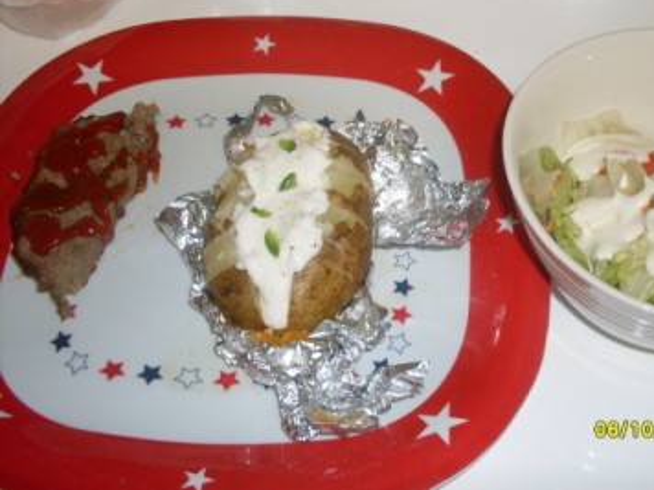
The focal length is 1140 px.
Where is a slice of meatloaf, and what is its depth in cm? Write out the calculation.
Pixel: (81, 197)
Opposite edges: (37, 287), (138, 103)
Size in pixels = √((138 − 37)² + (287 − 103)²) = 210 px
Physical size ≈ 11.0 cm
Depth = focal length × physical size / size in pixels = 1140 × 11.0 / 210 = 59.7 cm
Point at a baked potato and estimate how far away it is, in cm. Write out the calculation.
Pixel: (291, 232)
Opposite edges: (258, 336), (324, 127)
Size in pixels = √((324 − 258)² + (336 − 127)²) = 219 px
Physical size ≈ 10.9 cm
Depth = focal length × physical size / size in pixels = 1140 × 10.9 / 219 = 56.7 cm
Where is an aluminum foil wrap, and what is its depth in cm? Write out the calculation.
Pixel: (362, 323)
Opposite edges: (281, 426), (399, 122)
Size in pixels = √((399 − 281)² + (426 − 122)²) = 326 px
Physical size ≈ 16.4 cm
Depth = focal length × physical size / size in pixels = 1140 × 16.4 / 326 = 57.3 cm
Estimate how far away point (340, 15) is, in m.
0.70
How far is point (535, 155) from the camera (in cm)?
56.9
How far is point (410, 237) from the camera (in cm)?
59.9
